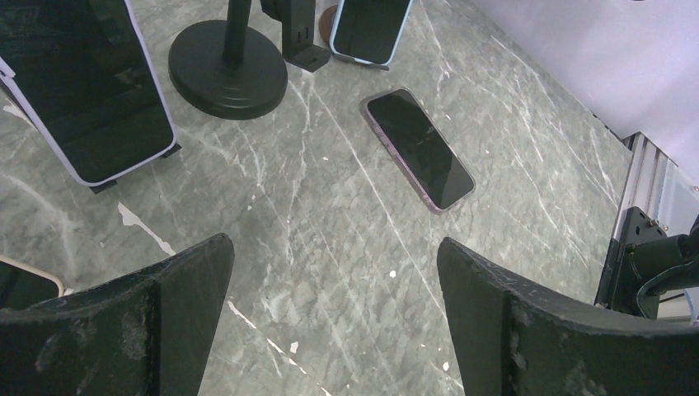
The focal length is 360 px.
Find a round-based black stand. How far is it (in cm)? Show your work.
Position in the image: (229, 77)
Endpoints: (201, 22), (254, 117)
Apparent span = √((254 − 201)² + (117 − 22)²) = 109 px
Actual span ≈ 11.1 cm
Depth = focal length × actual span / apparent span = 360 × 11.1 / 109 = 36.7 cm
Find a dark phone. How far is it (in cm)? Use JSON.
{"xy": [71, 51], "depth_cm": 19.9}
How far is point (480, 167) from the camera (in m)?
0.440
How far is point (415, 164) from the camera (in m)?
0.388
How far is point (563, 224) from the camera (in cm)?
45.6
